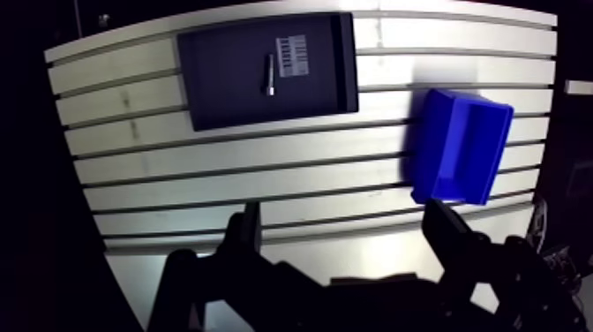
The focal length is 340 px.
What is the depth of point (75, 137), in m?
0.441
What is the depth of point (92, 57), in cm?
39.3
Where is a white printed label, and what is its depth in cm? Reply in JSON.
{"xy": [291, 45], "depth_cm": 39.7}
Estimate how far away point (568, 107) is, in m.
1.457
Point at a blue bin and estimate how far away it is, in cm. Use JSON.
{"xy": [466, 121], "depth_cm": 45.1}
